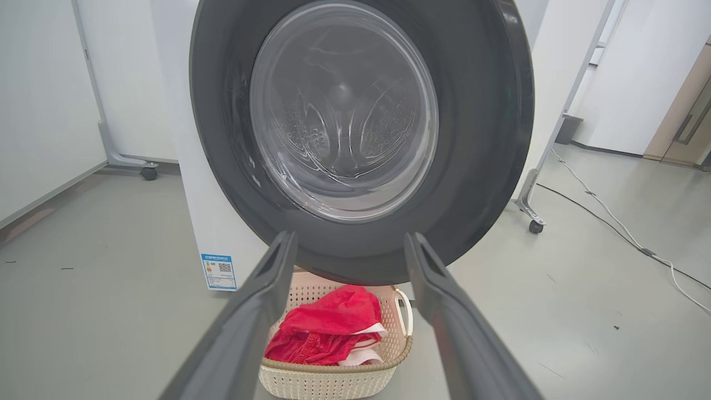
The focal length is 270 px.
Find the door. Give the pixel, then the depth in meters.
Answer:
[489,139], 0.285 meters

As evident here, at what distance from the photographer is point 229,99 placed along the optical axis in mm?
439

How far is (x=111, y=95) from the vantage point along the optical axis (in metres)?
0.980

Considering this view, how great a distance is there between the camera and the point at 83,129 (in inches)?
37.10

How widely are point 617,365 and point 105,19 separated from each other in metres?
1.788

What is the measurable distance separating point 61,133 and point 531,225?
1753 millimetres

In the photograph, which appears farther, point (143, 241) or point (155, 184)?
point (155, 184)

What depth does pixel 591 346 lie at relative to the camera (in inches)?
24.80

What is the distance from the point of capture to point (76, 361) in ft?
1.460

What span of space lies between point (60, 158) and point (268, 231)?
0.952 metres

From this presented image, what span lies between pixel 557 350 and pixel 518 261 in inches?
13.24

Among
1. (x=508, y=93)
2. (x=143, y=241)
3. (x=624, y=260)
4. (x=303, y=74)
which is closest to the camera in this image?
(x=508, y=93)

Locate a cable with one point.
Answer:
(611, 216)

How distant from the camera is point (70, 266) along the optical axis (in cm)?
61.0

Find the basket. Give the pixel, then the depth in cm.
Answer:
(333, 380), 45.0 cm

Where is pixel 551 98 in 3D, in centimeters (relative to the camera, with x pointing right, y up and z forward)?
(74.8, 44.4, 102.2)

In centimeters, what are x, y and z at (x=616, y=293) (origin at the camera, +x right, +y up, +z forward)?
(80.9, -25.2, 81.7)

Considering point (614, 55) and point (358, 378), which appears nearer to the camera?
point (358, 378)

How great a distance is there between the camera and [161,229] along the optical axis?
0.804 m

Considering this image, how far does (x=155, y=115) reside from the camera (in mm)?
1020
